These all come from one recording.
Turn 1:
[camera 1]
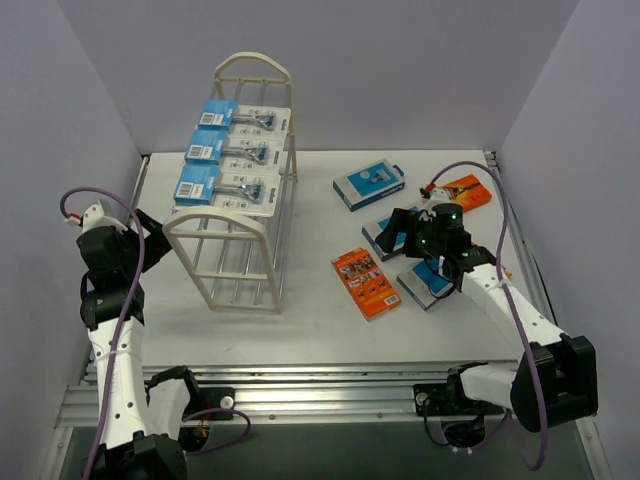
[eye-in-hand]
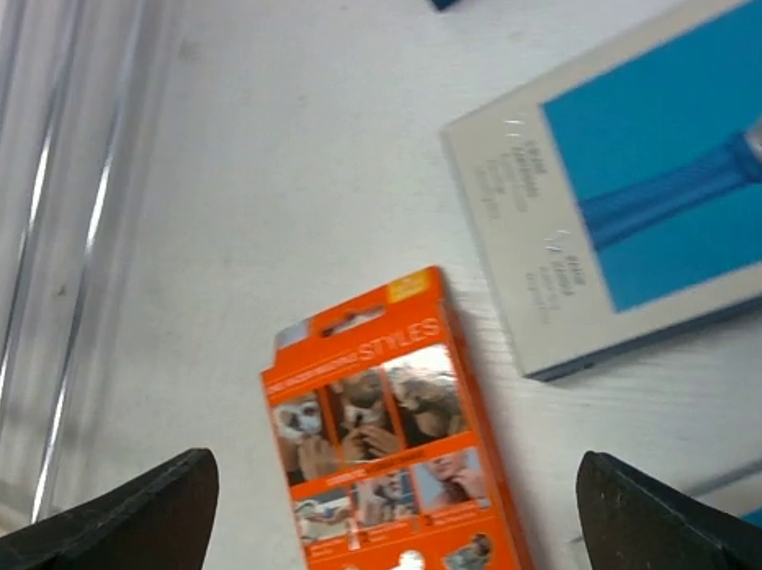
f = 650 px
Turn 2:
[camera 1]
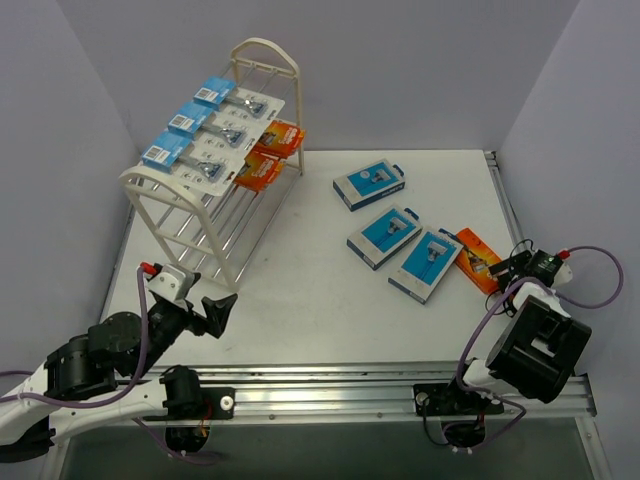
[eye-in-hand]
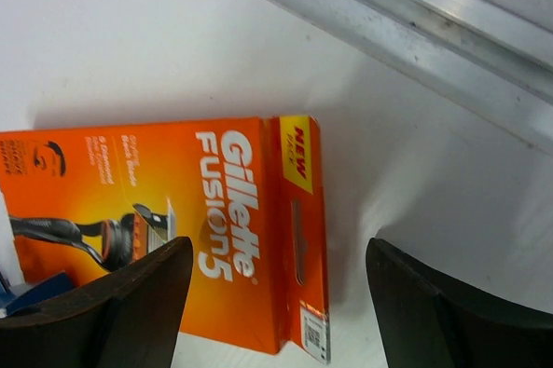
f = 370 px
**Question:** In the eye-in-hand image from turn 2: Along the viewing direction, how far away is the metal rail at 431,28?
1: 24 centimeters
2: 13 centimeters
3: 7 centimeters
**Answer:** 2

